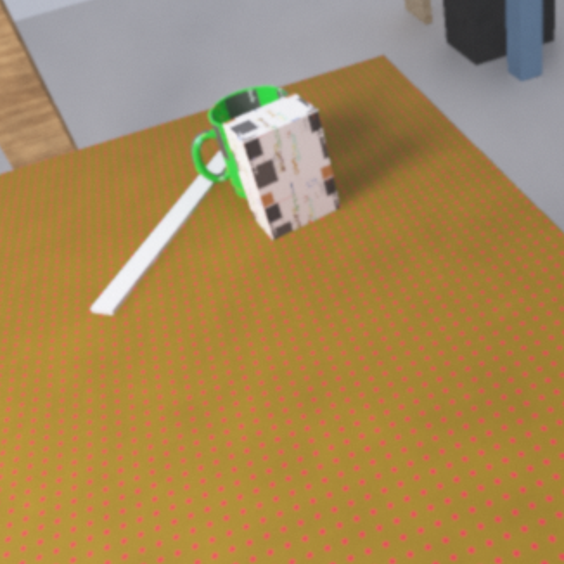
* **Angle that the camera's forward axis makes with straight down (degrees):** 51
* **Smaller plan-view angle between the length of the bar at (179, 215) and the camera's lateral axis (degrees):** 67
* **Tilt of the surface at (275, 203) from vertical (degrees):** 0
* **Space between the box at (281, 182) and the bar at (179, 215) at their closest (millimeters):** 77
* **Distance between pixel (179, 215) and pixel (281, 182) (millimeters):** 146
